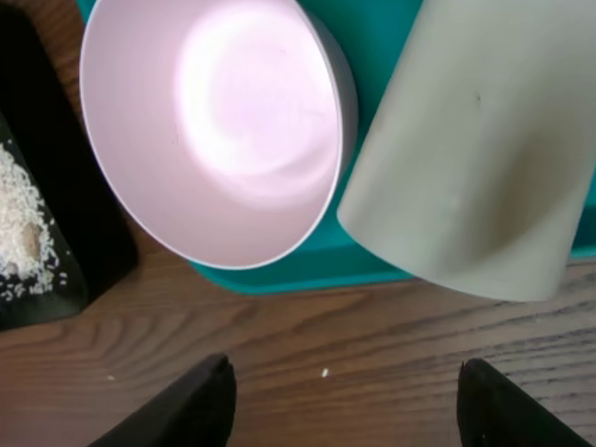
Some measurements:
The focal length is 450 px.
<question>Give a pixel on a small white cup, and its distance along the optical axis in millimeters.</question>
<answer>[486, 134], 112 mm</answer>
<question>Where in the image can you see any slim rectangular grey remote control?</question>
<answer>no slim rectangular grey remote control in view</answer>
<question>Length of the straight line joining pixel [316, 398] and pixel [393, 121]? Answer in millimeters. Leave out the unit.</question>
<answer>191</answer>
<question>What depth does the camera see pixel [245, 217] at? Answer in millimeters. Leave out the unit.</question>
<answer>211</answer>
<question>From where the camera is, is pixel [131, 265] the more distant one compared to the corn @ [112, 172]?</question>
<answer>not visible</answer>
